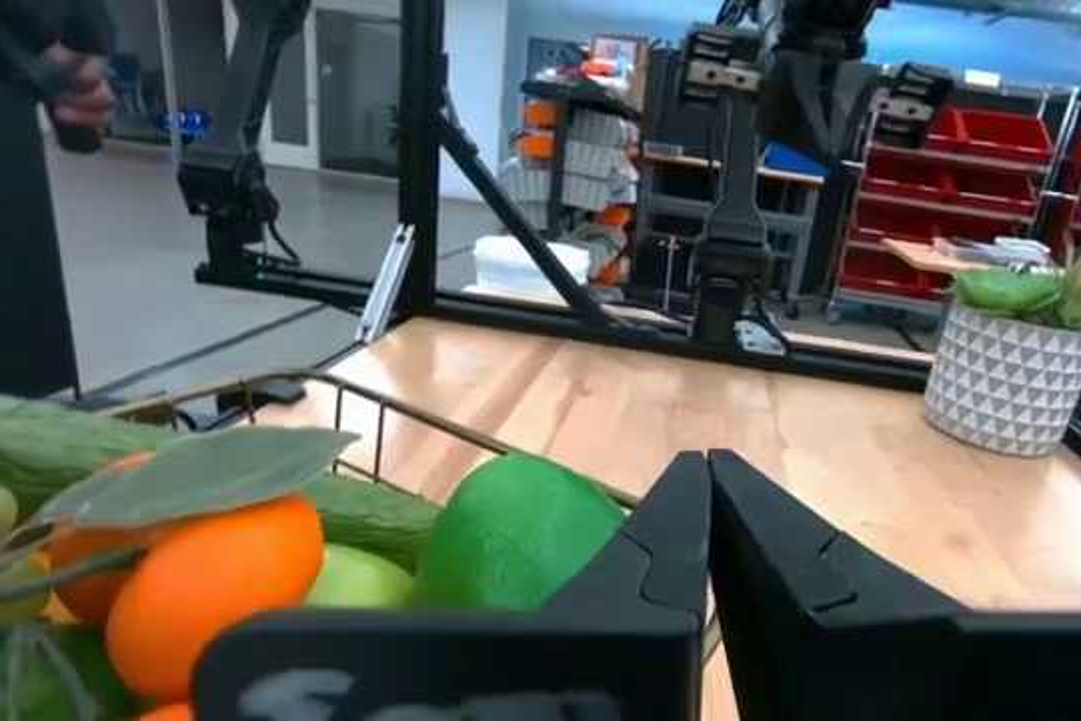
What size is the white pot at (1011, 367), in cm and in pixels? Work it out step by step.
True size ~ 12.1 cm
Edge pixels: (989, 449), (1024, 324)
Size in pixels = sqrt((1024 - 989)**2 + (449 - 324)**2) = 130 px
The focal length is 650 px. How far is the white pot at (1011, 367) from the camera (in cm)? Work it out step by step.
Distance = focal length * true size / size in pixels = 650 * 12.1 / 130 = 60.5 cm
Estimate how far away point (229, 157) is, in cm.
74.2
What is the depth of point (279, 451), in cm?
14.0
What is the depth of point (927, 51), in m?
4.72
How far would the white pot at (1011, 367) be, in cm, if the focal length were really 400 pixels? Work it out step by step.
Distance = focal length * true size / size in pixels = 400 * 12.1 / 130 = 37.2 cm
